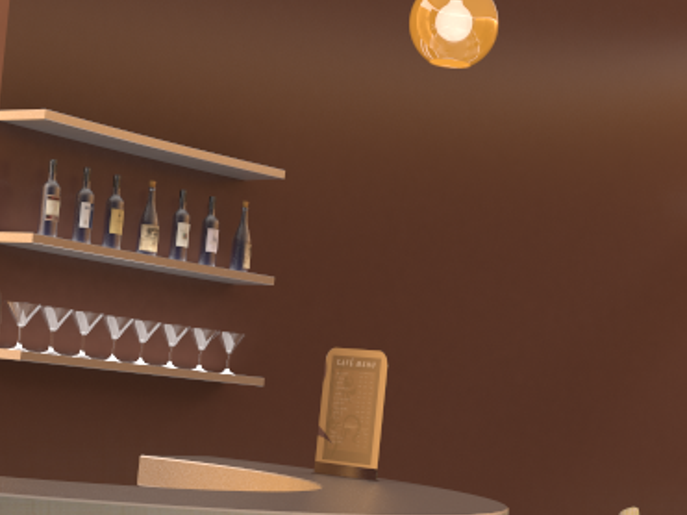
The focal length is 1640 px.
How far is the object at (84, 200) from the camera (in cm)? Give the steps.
Endpoints: (89, 167), (82, 243)
Actual size ≈ 28.6 cm
Apparent size = √((89 - 82)² + (243 - 167)²) = 76 px
Distance from the camera = focal length × actual size / apparent size = 1640 × 28.6 / 76 = 617.2 cm
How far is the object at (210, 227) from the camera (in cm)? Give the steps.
Endpoints: (215, 199), (206, 266)
Actual size ≈ 27.4 cm
Apparent size = √((215 - 206)² + (266 - 199)²) = 68 px
Distance from the camera = focal length × actual size / apparent size = 1640 × 27.4 / 68 = 660.8 cm
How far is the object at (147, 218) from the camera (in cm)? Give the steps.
Endpoints: (153, 181), (147, 255)
Actual size ≈ 29.2 cm
Apparent size = √((153 - 147)² + (255 - 181)²) = 74 px
Distance from the camera = focal length × actual size / apparent size = 1640 × 29.2 / 74 = 647.1 cm
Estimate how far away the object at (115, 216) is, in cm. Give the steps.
Endpoints: (119, 175), (111, 248)
Actual size ≈ 28.2 cm
Apparent size = √((119 - 111)² + (248 - 175)²) = 73 px
Distance from the camera = focal length × actual size / apparent size = 1640 × 28.2 / 73 = 633.5 cm
